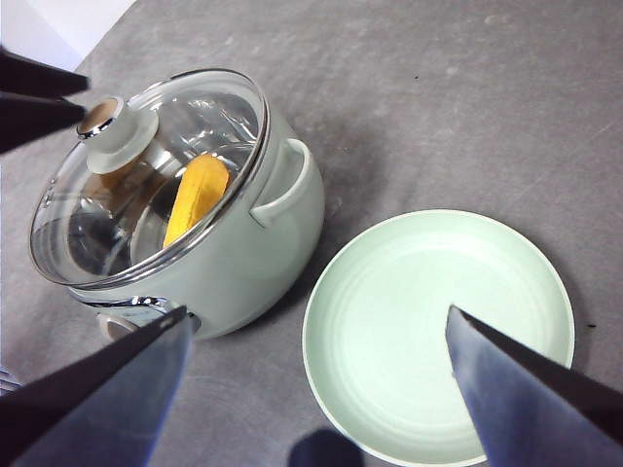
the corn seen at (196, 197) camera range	43.1 cm
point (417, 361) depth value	34.1 cm
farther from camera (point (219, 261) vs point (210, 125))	point (210, 125)
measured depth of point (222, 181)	46.4 cm
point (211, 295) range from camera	34.9 cm
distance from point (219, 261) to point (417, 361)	17.1 cm
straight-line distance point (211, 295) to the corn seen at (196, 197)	12.2 cm
